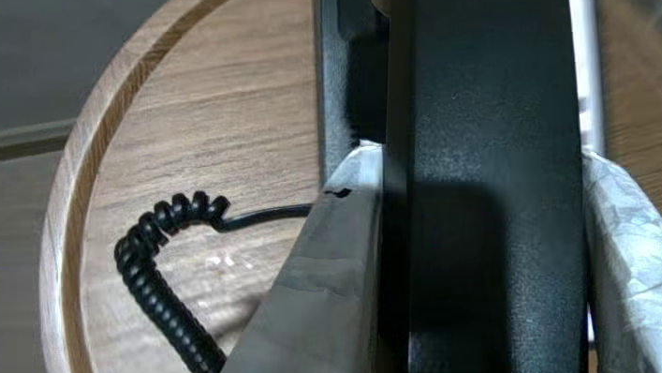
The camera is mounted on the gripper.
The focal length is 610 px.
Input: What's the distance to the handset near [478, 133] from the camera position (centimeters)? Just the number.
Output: 9.8
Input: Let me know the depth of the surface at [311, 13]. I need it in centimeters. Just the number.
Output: 35.8
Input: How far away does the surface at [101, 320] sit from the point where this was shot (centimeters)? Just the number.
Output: 31.7
